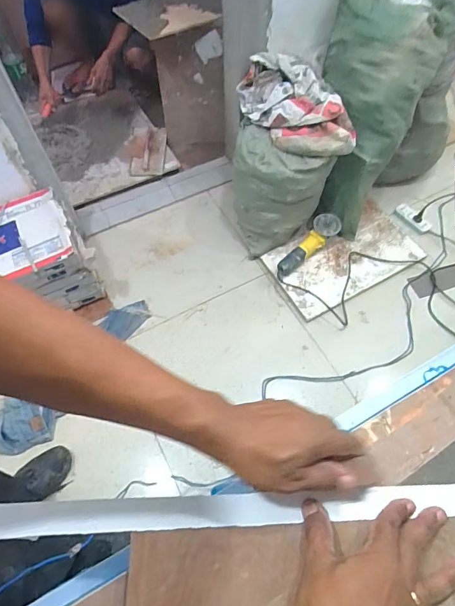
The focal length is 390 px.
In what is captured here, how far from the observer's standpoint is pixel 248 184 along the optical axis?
51.27 inches

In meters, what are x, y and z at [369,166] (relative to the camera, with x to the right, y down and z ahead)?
(0.474, -0.455, 1.287)

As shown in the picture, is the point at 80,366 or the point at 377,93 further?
the point at 377,93

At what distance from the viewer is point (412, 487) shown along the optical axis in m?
0.39

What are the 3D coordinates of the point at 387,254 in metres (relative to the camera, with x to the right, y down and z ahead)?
(0.597, -0.181, 1.457)

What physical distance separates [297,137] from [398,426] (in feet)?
3.32

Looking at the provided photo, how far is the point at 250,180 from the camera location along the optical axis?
4.204 ft

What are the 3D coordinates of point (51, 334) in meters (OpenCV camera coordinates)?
(-0.129, 0.023, 0.290)

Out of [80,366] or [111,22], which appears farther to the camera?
[111,22]

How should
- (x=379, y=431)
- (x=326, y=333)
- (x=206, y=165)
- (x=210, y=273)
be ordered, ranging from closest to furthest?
(x=379, y=431)
(x=326, y=333)
(x=210, y=273)
(x=206, y=165)

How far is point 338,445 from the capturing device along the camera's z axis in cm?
35.6

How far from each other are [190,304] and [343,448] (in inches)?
44.97

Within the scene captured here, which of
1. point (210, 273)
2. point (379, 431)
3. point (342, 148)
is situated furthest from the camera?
point (210, 273)

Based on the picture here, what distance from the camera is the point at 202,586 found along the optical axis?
0.35 metres

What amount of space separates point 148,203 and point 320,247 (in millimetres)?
736

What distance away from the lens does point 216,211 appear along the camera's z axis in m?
1.58

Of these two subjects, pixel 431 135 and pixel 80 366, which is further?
pixel 431 135

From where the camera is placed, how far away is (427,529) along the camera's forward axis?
0.36 m

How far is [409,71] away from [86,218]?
1240 millimetres

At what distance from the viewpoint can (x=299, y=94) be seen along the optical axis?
1.17 meters

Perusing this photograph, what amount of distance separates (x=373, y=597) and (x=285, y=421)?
0.14 meters

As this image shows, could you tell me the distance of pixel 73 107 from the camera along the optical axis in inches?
76.48

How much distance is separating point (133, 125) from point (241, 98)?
2.168 feet
